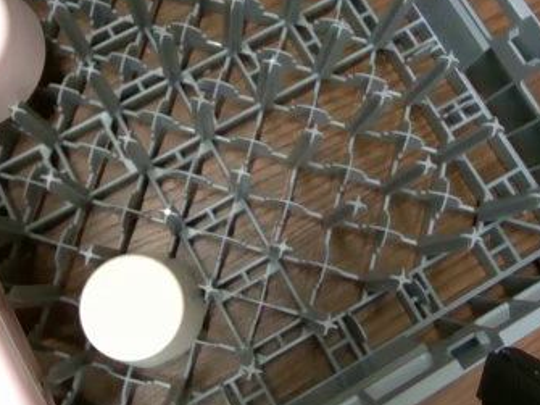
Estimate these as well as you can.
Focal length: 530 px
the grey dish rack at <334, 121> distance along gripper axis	32.0 centimeters.
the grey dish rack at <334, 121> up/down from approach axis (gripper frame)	Down: 5.2 centimeters.
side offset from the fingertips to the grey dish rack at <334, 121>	Right: 7.4 centimeters.
